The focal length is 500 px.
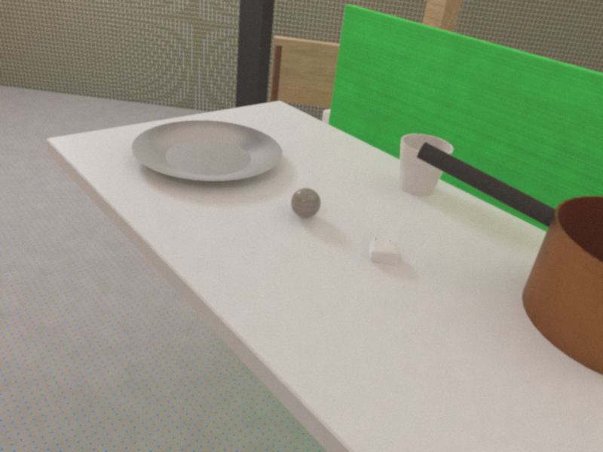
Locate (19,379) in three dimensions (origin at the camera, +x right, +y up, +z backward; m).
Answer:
(-0.840, -0.457, -1.496)

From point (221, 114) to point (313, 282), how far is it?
55.5 cm

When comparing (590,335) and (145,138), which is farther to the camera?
(145,138)

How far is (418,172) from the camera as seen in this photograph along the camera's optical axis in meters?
0.79

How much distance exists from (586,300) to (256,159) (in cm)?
53.3

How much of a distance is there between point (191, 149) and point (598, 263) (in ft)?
2.06

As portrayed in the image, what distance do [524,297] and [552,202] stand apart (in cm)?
39.8

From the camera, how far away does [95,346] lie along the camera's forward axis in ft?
5.36

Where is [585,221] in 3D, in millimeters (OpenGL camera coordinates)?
(353, 5, -625)

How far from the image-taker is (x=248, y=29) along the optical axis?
2610mm

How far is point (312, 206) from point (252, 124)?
373 millimetres

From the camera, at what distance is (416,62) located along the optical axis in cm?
105.7

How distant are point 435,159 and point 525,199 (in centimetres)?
11.1

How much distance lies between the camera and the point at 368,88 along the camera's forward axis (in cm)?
117.3

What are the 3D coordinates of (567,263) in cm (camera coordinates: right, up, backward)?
(27.2, -3.8, -51.5)

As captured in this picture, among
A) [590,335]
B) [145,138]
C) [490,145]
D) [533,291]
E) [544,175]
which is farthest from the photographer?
[490,145]

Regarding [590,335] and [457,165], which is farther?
[457,165]

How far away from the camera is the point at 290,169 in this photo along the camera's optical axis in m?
0.84

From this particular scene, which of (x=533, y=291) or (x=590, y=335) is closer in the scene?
(x=590, y=335)

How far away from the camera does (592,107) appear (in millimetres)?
829

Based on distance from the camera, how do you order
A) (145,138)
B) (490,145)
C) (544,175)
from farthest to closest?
1. (490,145)
2. (544,175)
3. (145,138)

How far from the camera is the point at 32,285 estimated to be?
184.6cm

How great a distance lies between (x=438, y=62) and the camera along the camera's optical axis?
101.9 centimetres
